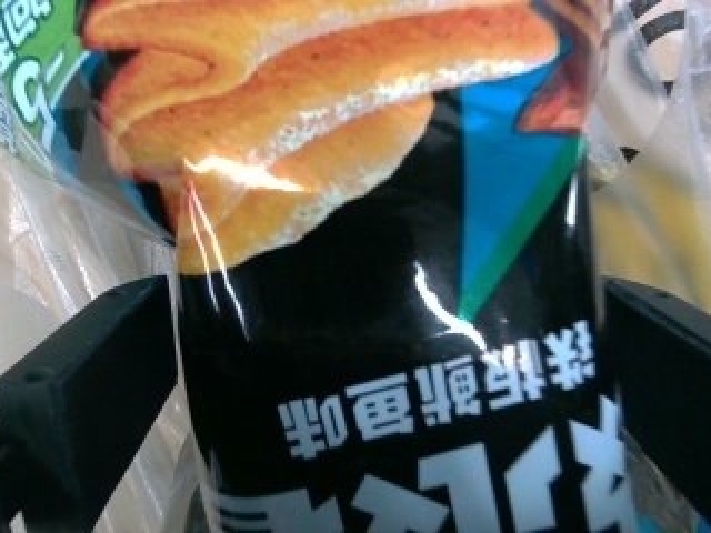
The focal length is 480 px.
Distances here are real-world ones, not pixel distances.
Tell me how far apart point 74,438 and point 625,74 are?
181mm

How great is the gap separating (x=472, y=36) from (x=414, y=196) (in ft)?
0.068

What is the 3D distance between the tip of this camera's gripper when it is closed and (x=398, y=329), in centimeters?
6.5

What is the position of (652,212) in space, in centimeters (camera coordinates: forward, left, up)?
(15.6, -9.4, 1.7)

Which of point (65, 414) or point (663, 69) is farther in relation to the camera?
point (663, 69)

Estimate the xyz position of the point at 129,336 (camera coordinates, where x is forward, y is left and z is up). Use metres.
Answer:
(0.078, 0.037, -0.012)

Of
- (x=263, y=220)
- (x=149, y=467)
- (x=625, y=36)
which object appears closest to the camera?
(x=263, y=220)

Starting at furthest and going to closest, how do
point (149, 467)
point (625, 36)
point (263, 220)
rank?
point (625, 36)
point (149, 467)
point (263, 220)

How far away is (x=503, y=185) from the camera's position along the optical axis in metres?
0.050

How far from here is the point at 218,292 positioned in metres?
0.047

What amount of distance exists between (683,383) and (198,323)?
2.76 inches

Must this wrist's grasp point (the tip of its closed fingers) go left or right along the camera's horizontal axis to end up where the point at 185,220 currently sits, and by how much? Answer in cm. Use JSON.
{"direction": "left", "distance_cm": 2.1}

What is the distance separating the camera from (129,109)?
0.165 ft

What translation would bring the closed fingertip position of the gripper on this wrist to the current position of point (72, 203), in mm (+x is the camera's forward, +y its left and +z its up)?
(37, 95, 27)

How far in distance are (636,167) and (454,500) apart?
0.476ft

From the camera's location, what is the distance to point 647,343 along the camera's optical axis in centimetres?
8.0

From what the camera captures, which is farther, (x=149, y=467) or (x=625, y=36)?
(x=625, y=36)

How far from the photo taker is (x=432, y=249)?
0.048 m

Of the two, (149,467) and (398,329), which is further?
(149,467)

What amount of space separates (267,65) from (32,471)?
57 mm

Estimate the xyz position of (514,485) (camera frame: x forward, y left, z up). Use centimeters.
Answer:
(5.1, -1.7, -2.3)

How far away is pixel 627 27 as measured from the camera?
157 mm

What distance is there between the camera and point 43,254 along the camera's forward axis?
0.482ft

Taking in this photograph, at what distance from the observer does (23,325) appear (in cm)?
14.5

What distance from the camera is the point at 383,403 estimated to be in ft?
0.158

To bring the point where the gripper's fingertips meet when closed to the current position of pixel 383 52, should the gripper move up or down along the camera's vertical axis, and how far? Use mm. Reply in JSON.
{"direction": "up", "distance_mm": 29}

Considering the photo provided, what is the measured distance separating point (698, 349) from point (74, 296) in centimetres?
15.8
